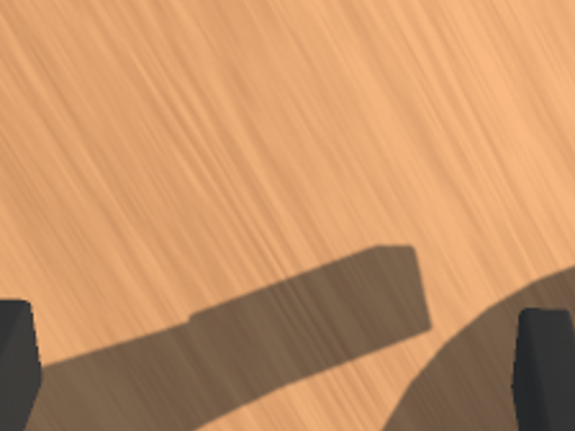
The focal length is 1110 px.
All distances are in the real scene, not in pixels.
* **the spot at pixel (481, 173)–the spot at pixel (329, 406) distance:** 0.043 meters
* **camera range to the spot at pixel (65, 57):** 0.160 meters
* **the spot at pixel (481, 173) camera distance:** 0.164 meters
* **distance camera to the spot at pixel (152, 221):** 0.167 meters
